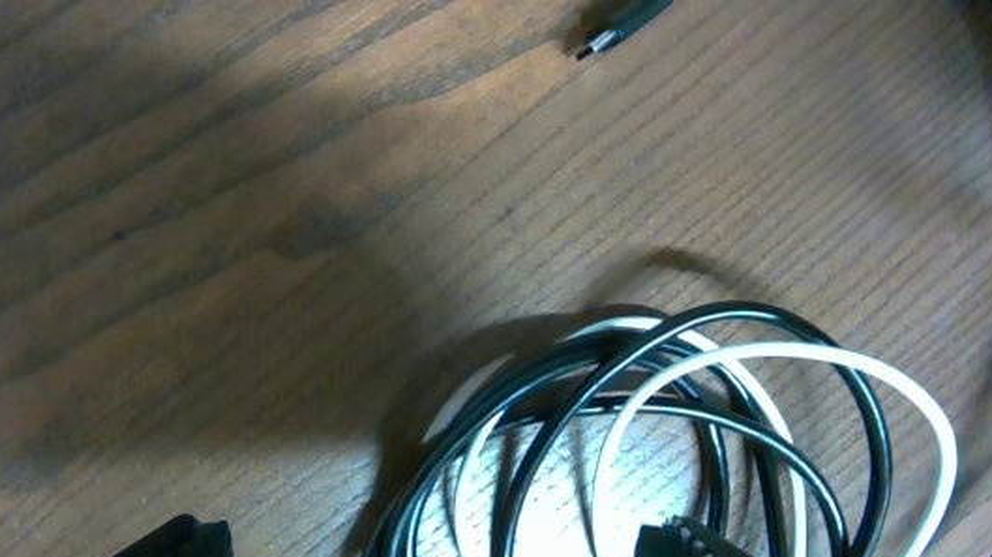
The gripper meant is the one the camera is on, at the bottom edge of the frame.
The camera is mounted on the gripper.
1. relative position of the black plug at pixel x=614, y=29 wrt fingertips in gripper coords
Reply in plain English.
0.042 meters right, 0.075 meters up and 0.091 meters forward in the gripper frame.
